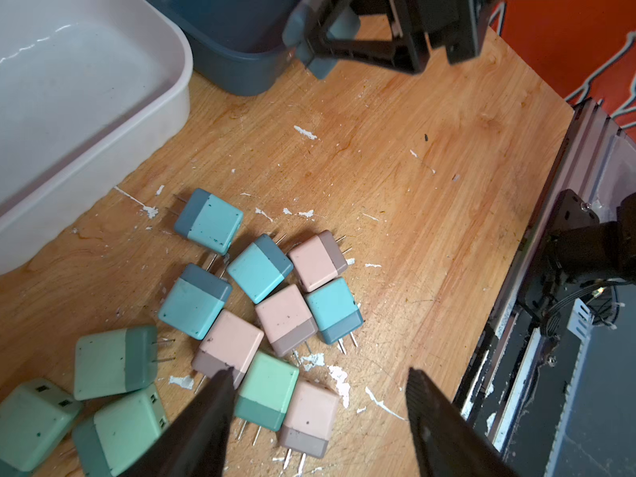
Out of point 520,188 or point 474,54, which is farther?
point 520,188

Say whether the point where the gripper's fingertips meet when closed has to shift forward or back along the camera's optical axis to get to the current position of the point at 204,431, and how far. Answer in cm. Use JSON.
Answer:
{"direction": "back", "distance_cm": 2.2}

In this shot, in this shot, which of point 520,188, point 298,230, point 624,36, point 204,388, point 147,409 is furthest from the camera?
point 624,36

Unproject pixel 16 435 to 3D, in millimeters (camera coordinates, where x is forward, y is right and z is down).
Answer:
(172, -191, 117)

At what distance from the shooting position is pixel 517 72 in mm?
427

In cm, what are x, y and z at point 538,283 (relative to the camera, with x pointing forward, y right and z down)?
(34.3, 28.1, 5.3)

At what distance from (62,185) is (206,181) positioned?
0.352 feet

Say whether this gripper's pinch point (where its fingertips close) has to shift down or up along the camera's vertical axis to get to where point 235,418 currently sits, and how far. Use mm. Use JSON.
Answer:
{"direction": "down", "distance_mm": 94}

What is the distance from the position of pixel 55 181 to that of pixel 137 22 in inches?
6.60

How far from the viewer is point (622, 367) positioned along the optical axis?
14.13 inches

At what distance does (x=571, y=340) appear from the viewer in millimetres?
343

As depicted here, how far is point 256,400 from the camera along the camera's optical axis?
212mm

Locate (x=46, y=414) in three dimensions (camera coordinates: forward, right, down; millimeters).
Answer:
(178, -178, 108)

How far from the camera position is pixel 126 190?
0.784ft

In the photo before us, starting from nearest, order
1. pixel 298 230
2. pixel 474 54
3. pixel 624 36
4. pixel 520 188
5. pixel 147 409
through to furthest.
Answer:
1. pixel 474 54
2. pixel 147 409
3. pixel 298 230
4. pixel 520 188
5. pixel 624 36

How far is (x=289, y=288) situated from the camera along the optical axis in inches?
9.30

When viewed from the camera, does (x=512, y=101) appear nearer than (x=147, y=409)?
No

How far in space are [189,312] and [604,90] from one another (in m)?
0.719

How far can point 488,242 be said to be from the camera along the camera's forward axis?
0.340 metres

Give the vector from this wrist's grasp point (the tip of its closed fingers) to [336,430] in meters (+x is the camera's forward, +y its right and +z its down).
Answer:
(0.152, 0.017, 0.116)

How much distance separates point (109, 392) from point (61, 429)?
0.107 ft

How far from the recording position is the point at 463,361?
0.297 m

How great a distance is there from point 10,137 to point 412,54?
12.48 inches

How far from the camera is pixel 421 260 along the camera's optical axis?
0.308 metres

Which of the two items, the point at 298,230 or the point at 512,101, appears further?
the point at 512,101

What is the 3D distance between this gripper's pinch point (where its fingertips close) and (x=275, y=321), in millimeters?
137

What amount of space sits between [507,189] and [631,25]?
314 mm
